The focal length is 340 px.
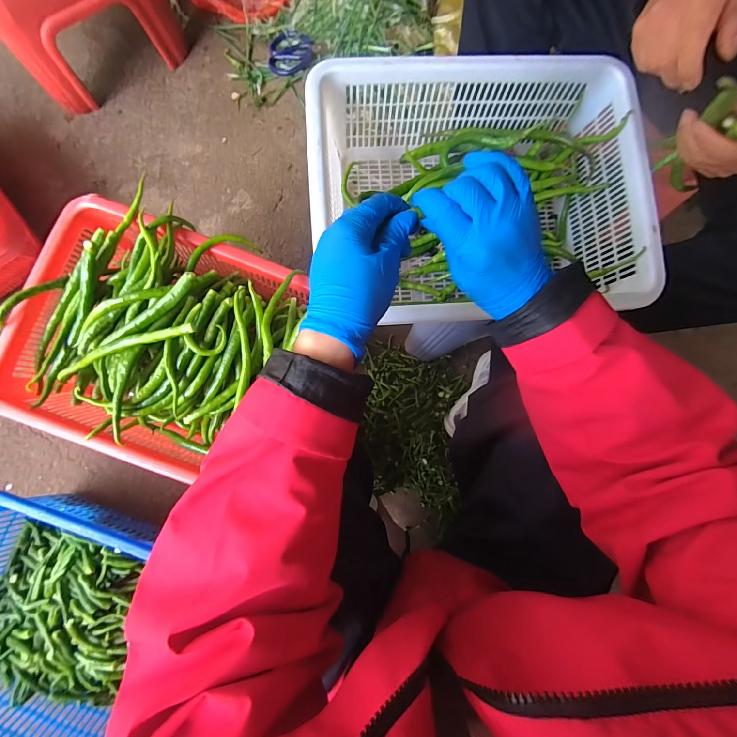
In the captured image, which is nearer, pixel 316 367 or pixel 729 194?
pixel 316 367

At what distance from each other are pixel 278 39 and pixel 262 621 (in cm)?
115.2

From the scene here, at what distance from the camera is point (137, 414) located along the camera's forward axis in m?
0.502

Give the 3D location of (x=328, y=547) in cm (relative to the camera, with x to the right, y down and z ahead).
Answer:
(-2.8, 12.6, 24.0)

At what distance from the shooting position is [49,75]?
2.321ft

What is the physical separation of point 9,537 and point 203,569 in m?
0.755

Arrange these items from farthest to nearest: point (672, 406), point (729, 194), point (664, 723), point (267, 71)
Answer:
point (267, 71), point (729, 194), point (672, 406), point (664, 723)

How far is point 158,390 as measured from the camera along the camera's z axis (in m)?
0.504

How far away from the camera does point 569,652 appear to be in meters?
0.197

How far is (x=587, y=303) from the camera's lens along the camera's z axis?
26.2 centimetres

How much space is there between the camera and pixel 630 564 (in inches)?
10.21

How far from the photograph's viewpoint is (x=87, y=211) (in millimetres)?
532

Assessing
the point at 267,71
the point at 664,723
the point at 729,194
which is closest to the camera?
the point at 664,723

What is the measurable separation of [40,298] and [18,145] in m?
0.570

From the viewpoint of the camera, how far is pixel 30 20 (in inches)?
24.84

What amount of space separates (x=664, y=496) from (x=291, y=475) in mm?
266

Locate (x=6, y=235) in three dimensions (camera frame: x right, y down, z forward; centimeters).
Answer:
(-64.7, -23.8, 61.3)

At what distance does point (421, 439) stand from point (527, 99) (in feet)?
2.037

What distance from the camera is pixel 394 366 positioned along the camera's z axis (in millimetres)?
785

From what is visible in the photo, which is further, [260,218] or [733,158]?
[260,218]

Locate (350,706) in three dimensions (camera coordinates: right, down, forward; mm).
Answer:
(-10, 177, 179)

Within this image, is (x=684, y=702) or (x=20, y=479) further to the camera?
(x=20, y=479)

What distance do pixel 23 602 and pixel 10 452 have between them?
30.0 cm
